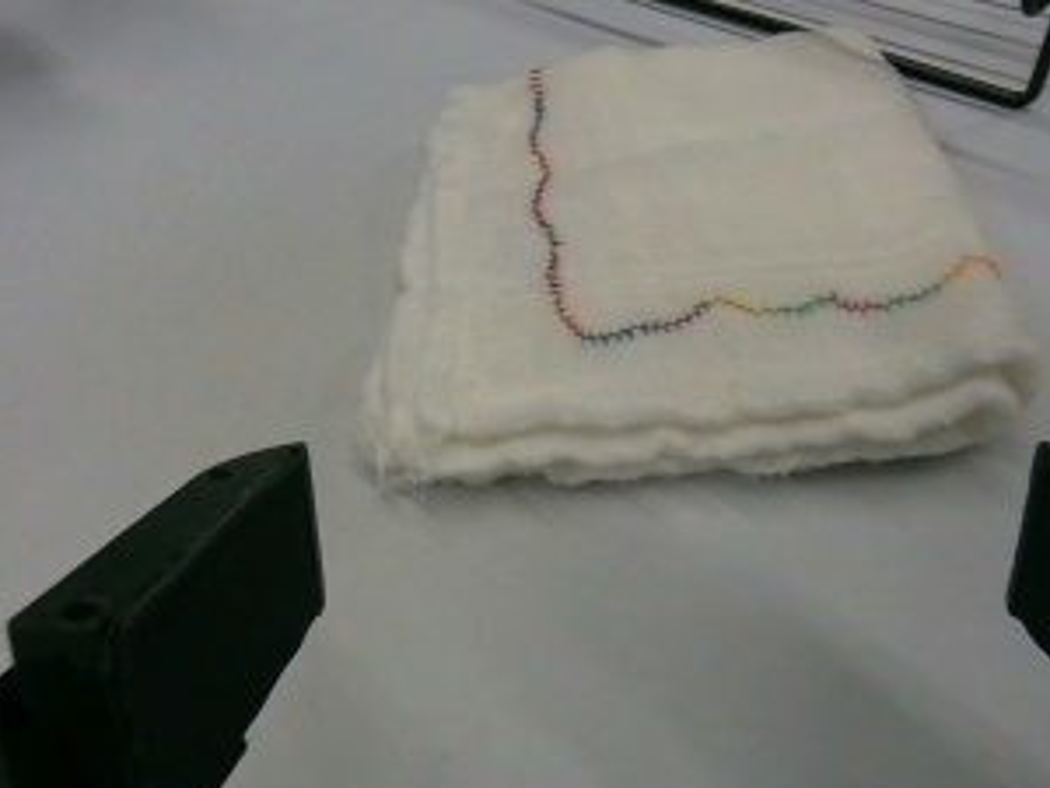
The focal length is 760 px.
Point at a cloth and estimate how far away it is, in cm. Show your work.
Pixel: (694, 278)
Endpoints: (401, 284), (980, 238)
Size in the image = √((980 - 401)² + (284 - 238)²) = 581 px
Real size ≈ 13.3 cm
Distance from the camera = focal length · real size / size in the image = 760 · 13.3 / 581 = 17.4 cm
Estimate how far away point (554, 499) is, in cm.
16.2
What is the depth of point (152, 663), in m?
0.06
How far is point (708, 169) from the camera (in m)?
0.19
